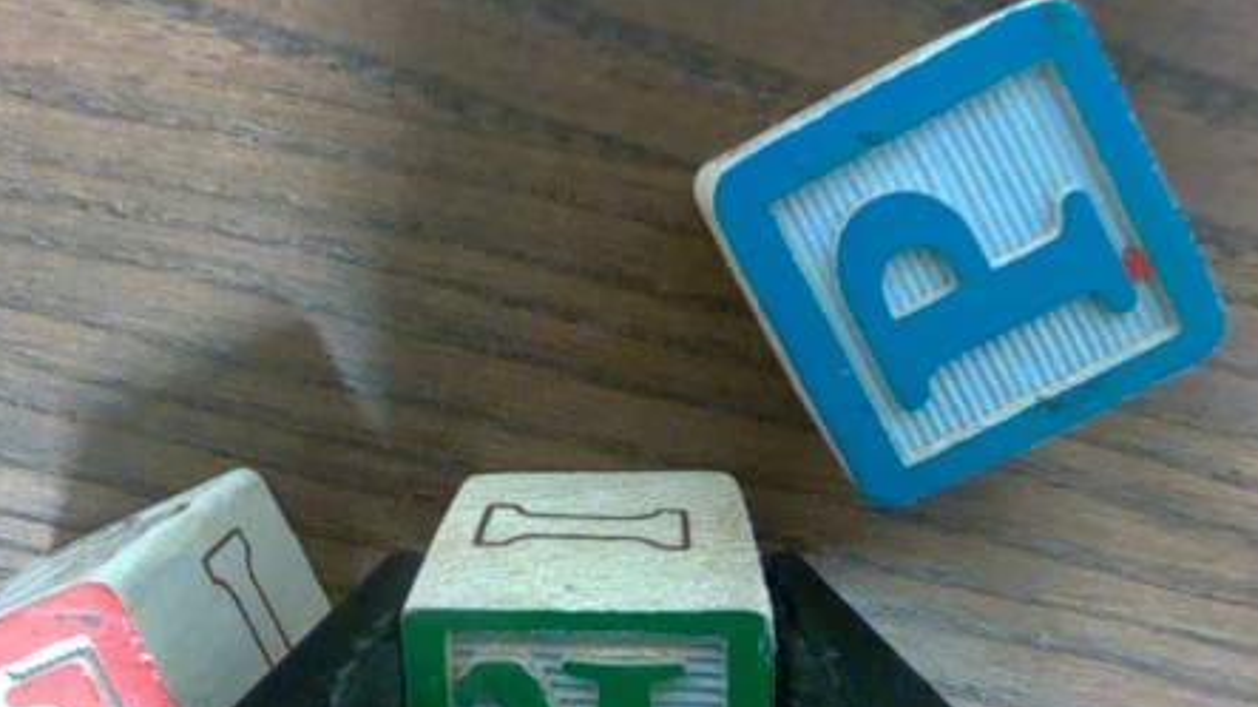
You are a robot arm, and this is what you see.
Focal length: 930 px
Input: Do you know how wide the block seen at (952, 225) is (centimetres)?
Output: 3.0 cm
Input: In this picture, how far from the camera is the block seen at (952, 225)?
A) 4.6 cm B) 6.7 cm C) 2.2 cm D) 3.2 cm
Output: B
